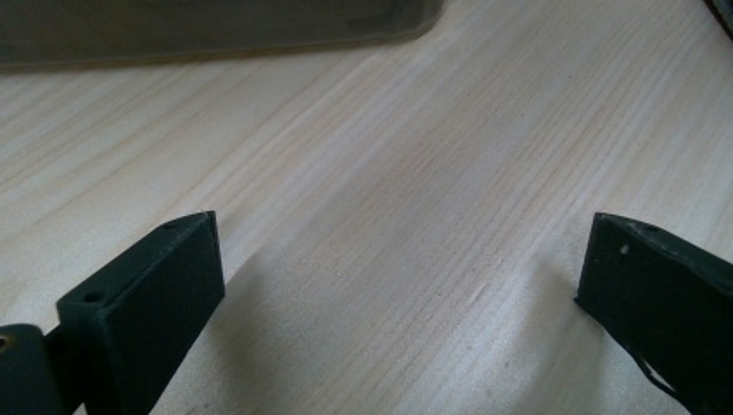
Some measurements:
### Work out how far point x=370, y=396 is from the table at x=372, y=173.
Somewhere around 0.061 meters.

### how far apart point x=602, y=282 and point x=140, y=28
I'd say 0.165 meters.

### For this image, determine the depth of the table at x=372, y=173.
It's 0.116 meters away.

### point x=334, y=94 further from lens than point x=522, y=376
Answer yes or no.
yes

